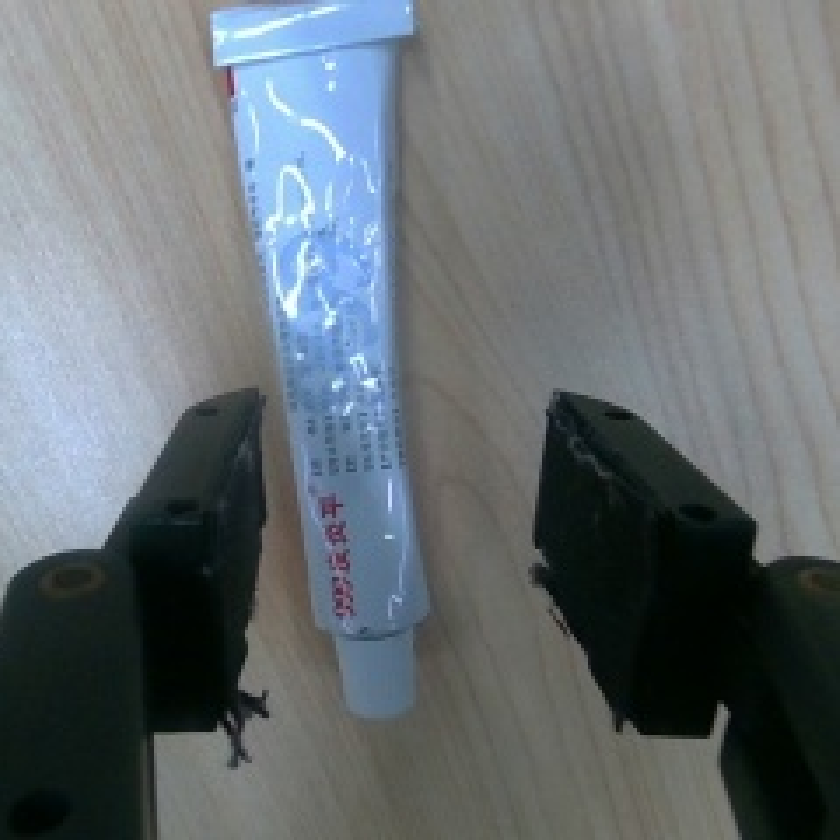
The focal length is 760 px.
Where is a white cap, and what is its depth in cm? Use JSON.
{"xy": [376, 659], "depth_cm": 13.8}
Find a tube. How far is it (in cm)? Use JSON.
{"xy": [306, 54], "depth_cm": 12.8}
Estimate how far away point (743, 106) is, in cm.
14.6
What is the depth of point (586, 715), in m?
0.17
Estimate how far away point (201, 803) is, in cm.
16.0
